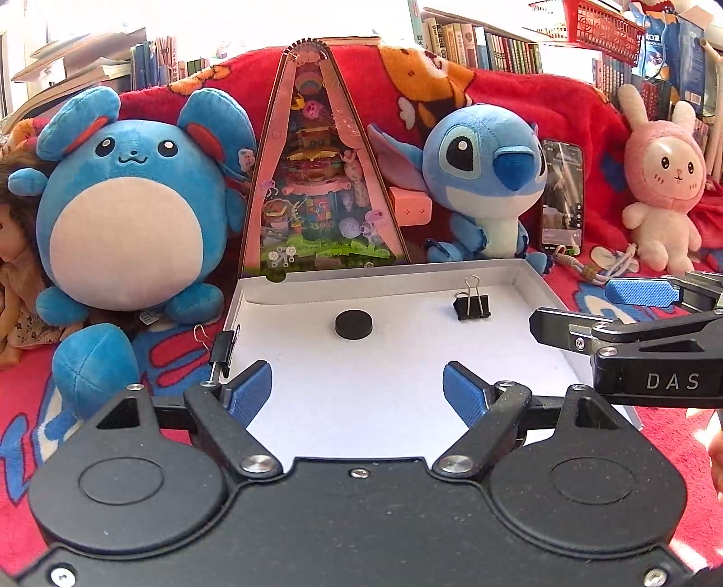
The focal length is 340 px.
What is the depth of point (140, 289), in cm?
24.8
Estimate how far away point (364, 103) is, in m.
0.34
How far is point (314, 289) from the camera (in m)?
0.33
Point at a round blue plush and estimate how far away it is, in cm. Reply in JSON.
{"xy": [131, 211], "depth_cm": 21.8}
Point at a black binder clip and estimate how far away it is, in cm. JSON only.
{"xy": [472, 305], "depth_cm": 31.7}
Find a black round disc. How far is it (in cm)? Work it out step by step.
Position in the image: (354, 324)
Opposite edges: (335, 325), (373, 325)
Span in the image = 373 − 335 = 38 px
Actual span ≈ 3.4 cm
Depth = focal length × actual span / span in the image = 340 × 3.4 / 38 = 30.4 cm
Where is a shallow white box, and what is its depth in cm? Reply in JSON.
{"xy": [371, 284], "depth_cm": 33.2}
